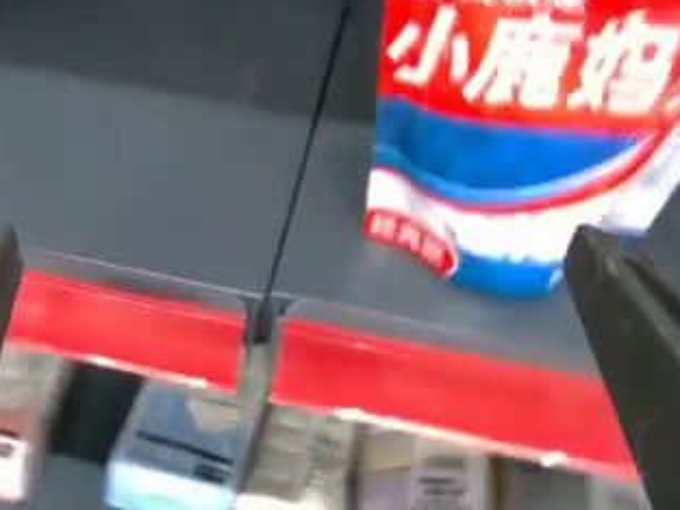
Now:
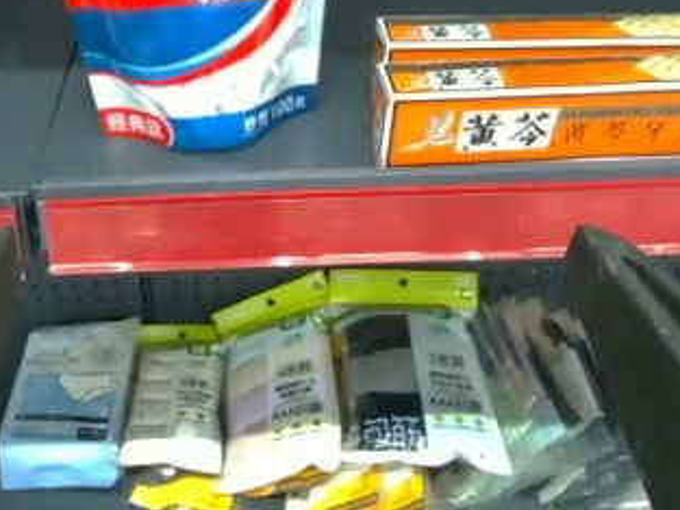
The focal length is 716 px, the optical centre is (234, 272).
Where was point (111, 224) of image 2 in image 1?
[360, 368]
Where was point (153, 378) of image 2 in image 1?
[284, 424]
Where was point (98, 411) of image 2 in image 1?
[222, 448]
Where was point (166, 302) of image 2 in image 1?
hidden
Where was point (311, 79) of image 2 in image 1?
[642, 224]
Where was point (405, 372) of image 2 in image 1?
[575, 505]
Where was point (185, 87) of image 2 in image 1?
[494, 220]
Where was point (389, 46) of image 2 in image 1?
out of view
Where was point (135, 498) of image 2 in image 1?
out of view
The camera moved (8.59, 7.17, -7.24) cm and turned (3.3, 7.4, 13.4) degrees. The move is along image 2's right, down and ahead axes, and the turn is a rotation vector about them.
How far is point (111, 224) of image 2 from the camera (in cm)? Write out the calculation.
In image 1: (360, 368)
Lens distortion: small
With the camera's turn undone = (360, 368) rotated by (-3.3, -7.4, -13.4) degrees = (291, 387)
Disparity in x = 291 - 111 = 180 px
Pixels from centre = 291 - 234 = 57 px
Depth = (focal length · move right - pixels from centre · move ahead) / disparity = (716 · 8.59 - 57 · (-7.24)) / 180 = (6150.44 - (-412.68)) / 180 = 6563.12 / 180 = 36.5 cm
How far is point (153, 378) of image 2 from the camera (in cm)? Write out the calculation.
In image 1: (284, 424)
Lens distortion: small
With the camera's turn undone = (284, 424) rotated by (-3.3, -7.4, -13.4) degrees = (231, 462)
Disparity in y = 462 - 378 = 84 px
Pixels from centre = 462 - 272 = 190 px
Depth = (focal length · move down - pixels from centre · move ahead) / disparity = (716 · 7.17 - 190 · (-7.24)) / 84 = (5133.72 - (-1375.6)) / 84 = 6509.32 / 84 = 77.5 cm
